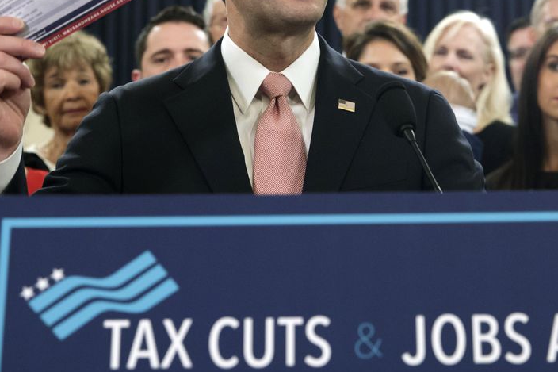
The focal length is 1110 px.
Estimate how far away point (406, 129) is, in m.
1.676
